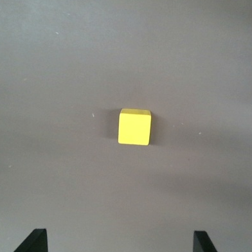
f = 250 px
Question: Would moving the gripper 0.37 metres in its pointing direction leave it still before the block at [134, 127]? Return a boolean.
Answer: False

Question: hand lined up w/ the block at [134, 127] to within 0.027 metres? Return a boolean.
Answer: False

